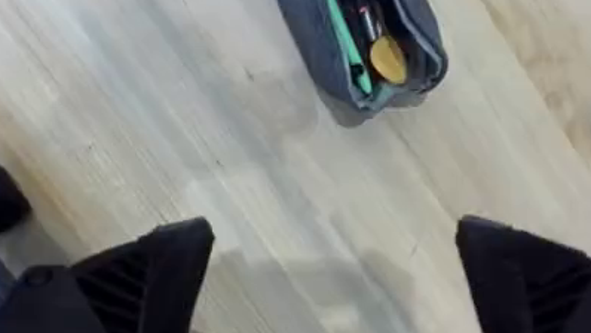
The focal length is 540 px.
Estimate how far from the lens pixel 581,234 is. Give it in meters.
0.482 meters
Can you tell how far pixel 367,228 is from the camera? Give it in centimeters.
45.9 centimeters
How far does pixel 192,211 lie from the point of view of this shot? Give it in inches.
17.4 inches
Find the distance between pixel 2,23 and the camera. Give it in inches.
17.2 inches
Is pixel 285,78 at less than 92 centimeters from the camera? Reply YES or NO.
YES
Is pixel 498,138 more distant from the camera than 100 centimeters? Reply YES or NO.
NO
